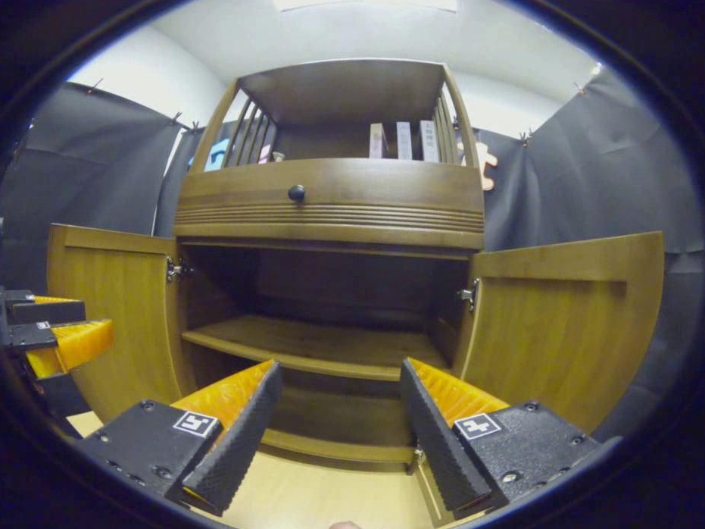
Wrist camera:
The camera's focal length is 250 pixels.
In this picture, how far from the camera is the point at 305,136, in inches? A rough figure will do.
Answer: 28 inches
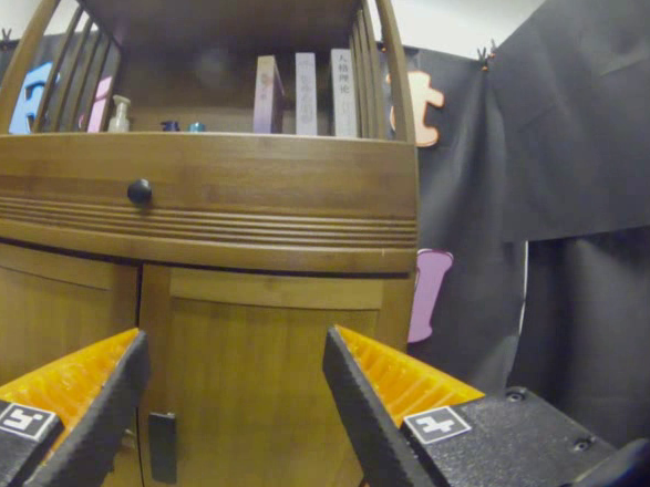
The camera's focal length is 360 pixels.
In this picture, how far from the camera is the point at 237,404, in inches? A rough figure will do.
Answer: 13 inches
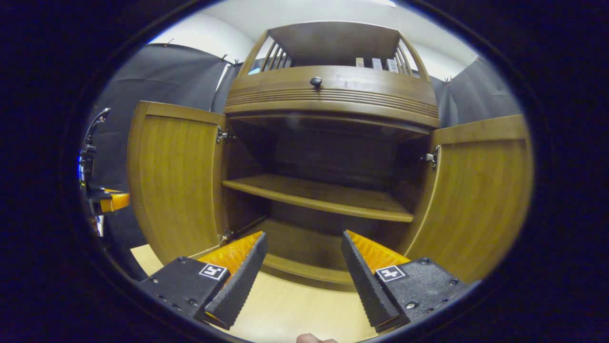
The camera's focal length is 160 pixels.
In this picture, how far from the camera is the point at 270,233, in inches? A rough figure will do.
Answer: 22 inches
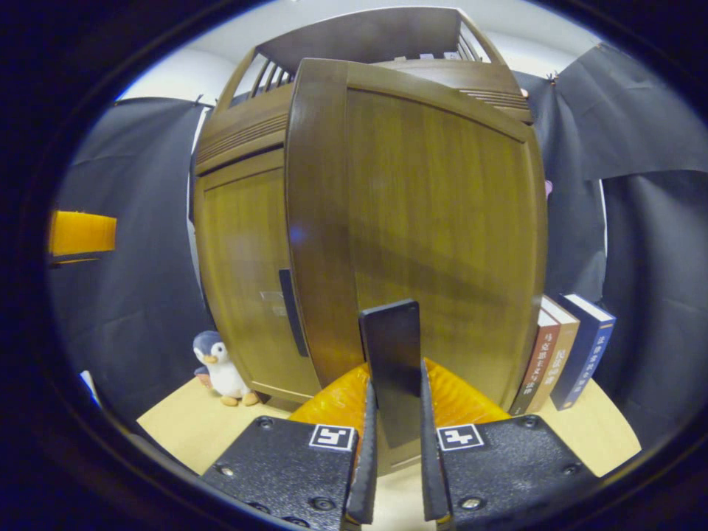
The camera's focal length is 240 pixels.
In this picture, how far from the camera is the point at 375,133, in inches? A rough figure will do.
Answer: 4 inches
